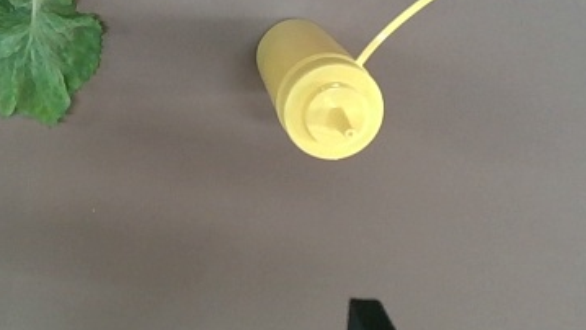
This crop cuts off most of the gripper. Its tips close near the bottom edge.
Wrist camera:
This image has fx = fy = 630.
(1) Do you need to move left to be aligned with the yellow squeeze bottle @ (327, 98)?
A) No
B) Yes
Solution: A)
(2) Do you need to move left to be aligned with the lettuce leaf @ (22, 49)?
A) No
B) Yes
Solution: B)
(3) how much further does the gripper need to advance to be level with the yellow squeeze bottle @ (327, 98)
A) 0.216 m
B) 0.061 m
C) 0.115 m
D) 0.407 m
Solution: A)
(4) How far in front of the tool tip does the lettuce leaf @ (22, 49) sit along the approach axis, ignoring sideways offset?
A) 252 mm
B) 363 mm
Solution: B)
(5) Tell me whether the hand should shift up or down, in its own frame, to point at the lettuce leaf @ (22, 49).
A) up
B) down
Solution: A)
